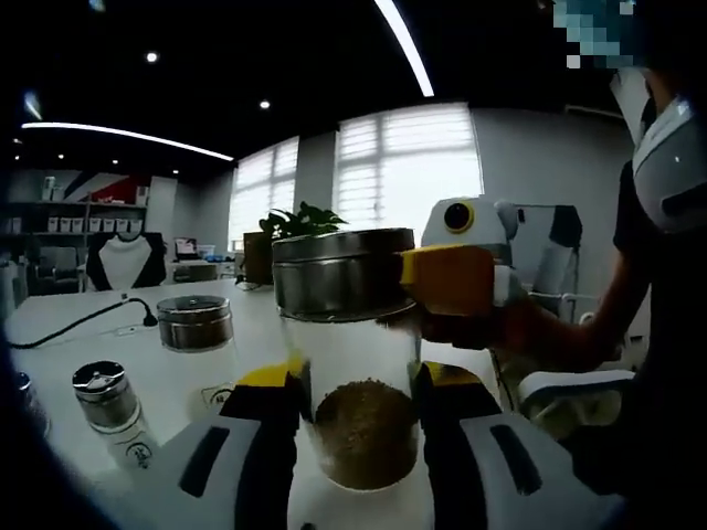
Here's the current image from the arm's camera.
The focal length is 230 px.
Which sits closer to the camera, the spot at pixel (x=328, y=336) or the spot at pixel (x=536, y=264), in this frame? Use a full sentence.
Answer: In the depth comparison of the spot at pixel (x=328, y=336) and the spot at pixel (x=536, y=264), the closer one is the spot at pixel (x=328, y=336).
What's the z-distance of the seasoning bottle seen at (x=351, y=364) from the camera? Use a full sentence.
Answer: The camera is separated from the seasoning bottle seen at (x=351, y=364) by 74 millimeters.
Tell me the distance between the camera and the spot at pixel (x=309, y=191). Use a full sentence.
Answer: The range from the camera to the spot at pixel (x=309, y=191) is 2869 millimeters.
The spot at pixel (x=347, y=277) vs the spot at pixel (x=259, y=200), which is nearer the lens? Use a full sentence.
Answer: Of the spot at pixel (x=347, y=277) and the spot at pixel (x=259, y=200), the shallower in depth is the spot at pixel (x=347, y=277).
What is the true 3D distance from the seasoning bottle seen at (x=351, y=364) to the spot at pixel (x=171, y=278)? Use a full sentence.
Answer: The straight-line distance between the seasoning bottle seen at (x=351, y=364) and the spot at pixel (x=171, y=278) is 4422 millimeters.
